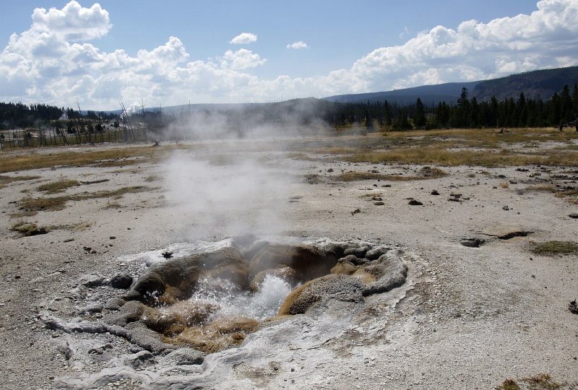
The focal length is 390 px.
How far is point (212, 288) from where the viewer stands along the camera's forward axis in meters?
8.55

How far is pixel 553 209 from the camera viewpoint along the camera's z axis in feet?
42.3

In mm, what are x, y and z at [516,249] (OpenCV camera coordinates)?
(5561, 1331, 9414)

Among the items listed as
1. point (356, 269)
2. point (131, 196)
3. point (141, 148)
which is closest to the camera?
point (356, 269)

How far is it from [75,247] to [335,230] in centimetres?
728

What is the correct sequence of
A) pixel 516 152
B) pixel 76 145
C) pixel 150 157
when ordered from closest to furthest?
pixel 516 152 → pixel 150 157 → pixel 76 145

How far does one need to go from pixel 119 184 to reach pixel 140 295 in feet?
51.5

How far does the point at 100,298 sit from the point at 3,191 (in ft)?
63.5

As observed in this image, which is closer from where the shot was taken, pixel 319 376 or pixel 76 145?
pixel 319 376

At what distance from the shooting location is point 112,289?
827 cm

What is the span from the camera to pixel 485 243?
396 inches

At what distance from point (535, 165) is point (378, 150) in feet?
45.5

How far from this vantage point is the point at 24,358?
5.85 metres

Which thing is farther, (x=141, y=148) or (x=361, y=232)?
(x=141, y=148)

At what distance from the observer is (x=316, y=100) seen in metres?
50.7

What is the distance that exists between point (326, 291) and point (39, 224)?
11277 millimetres

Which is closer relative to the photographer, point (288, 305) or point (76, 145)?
point (288, 305)

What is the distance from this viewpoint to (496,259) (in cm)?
879

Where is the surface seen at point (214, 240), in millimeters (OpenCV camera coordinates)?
(-2050, 1258, 10578)

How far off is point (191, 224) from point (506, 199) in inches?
458

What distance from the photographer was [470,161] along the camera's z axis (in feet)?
84.2

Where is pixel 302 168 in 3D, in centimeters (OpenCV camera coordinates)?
(87, -172, 2511)

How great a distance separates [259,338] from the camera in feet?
20.1
